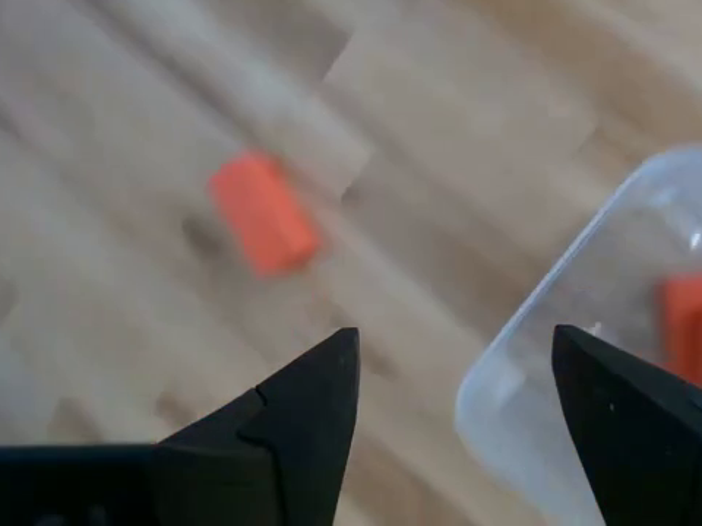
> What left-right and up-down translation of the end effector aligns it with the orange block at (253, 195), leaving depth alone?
98 millimetres to the left / 2 millimetres up
